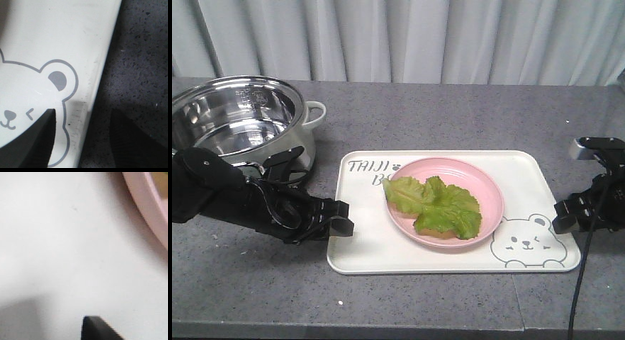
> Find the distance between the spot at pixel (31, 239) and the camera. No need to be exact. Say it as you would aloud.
fourteen centimetres
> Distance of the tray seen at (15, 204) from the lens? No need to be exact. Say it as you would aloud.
fourteen centimetres
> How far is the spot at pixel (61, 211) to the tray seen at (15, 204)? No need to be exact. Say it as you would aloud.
two centimetres
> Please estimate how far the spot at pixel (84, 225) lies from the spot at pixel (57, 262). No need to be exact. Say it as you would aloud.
two centimetres
